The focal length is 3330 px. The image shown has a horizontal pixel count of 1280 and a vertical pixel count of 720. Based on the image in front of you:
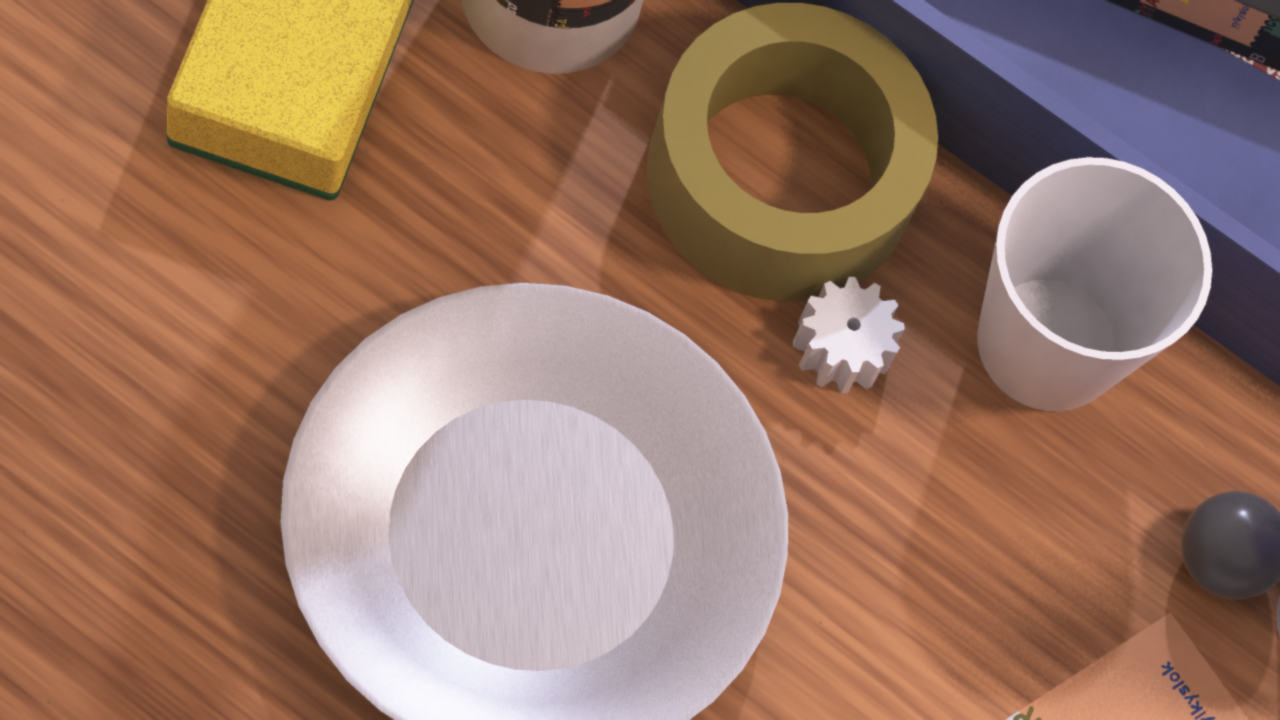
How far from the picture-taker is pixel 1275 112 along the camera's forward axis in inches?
55.38

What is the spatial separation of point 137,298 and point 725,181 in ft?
0.77

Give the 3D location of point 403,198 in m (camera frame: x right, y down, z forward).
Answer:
(-0.095, -0.065, 1.340)

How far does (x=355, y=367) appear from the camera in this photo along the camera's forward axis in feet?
4.22

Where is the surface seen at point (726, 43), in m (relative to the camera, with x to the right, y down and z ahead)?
(0.035, -0.127, 1.332)

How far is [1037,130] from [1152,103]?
9.5cm

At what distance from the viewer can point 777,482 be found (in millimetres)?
1291

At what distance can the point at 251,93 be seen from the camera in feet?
4.28

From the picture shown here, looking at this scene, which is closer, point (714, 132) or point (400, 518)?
point (400, 518)

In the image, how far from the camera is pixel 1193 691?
4.285 ft

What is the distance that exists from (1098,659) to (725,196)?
233 mm

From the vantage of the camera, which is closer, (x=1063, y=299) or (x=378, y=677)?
(x=378, y=677)

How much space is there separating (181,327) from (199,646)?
0.13m

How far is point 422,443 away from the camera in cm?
129.7

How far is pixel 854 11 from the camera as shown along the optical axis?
1.34 meters

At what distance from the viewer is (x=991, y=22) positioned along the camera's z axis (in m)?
1.40

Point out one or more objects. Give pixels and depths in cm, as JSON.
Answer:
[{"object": "cup", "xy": [1089, 281], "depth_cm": 135.4}]
